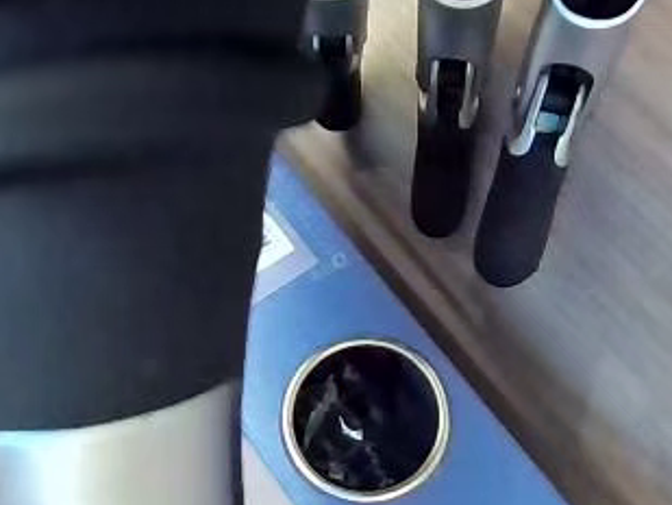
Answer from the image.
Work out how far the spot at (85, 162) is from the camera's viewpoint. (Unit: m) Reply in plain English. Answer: Looking through the camera, the spot at (85, 162) is about 0.050 m away.
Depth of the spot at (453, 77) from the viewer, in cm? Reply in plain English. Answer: Looking through the camera, the spot at (453, 77) is about 13.6 cm away.
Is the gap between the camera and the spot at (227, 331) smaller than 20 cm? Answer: Yes
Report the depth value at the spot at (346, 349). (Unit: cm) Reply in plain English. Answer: The spot at (346, 349) has a depth from the camera of 12.4 cm.
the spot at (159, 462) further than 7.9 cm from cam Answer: No
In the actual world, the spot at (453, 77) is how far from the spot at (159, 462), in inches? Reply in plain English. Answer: distance from the spot at (453, 77) to the spot at (159, 462) is roughly 4.0 in
